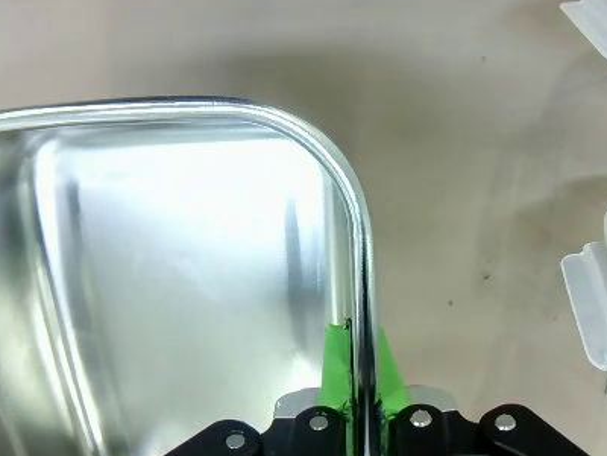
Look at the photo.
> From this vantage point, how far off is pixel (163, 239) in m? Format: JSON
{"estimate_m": 0.284}
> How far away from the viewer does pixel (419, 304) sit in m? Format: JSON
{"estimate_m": 0.313}
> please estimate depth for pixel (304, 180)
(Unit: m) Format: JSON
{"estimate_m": 0.270}
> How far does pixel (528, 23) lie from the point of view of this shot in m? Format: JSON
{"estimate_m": 0.259}
